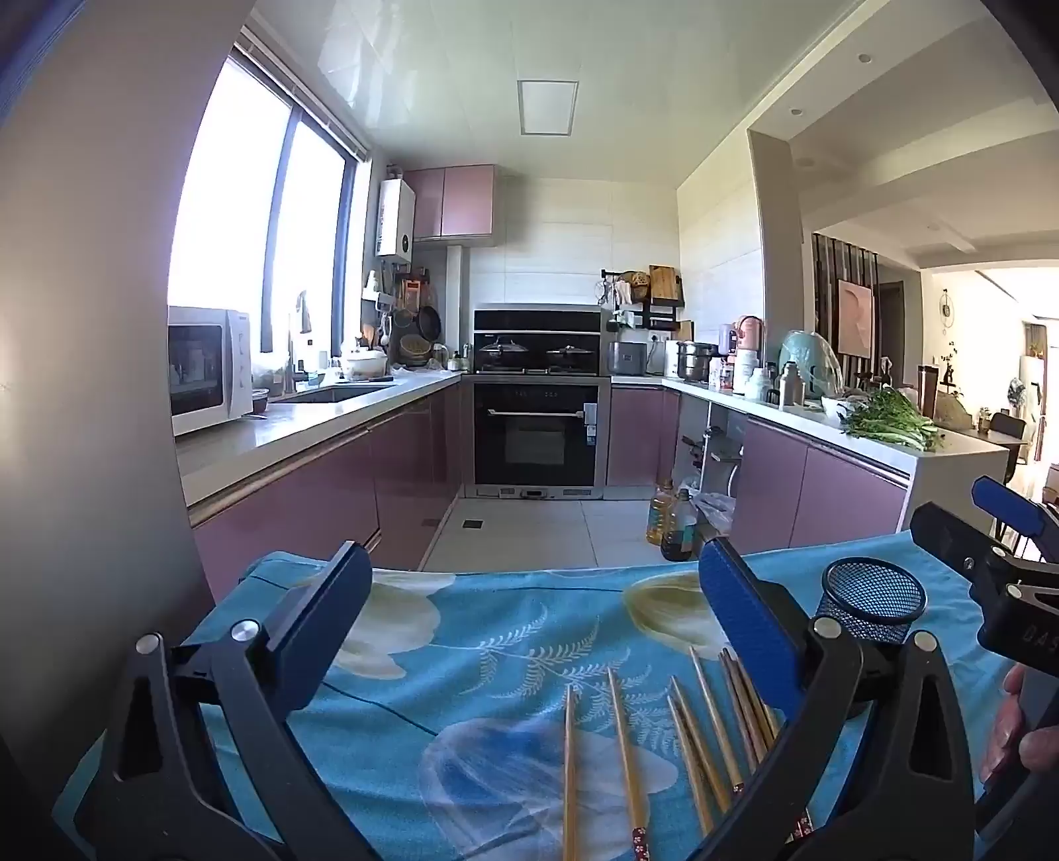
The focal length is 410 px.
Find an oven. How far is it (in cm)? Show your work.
Position in the image: (538, 444)
Edges: (469, 435), (606, 438)
Span in the image = √((606 − 469)² + (438 − 435)²) = 137 px
Physical span ≈ 85.8 cm
Depth = focal length × physical span / span in the image = 410 × 85.8 / 137 = 256.8 cm
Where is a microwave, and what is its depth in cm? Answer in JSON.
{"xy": [211, 390], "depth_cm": 64.4}
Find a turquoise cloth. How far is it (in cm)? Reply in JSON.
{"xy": [431, 728], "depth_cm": 20.8}
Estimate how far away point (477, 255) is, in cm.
286.3
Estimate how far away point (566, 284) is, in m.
2.90
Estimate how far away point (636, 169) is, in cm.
247.4
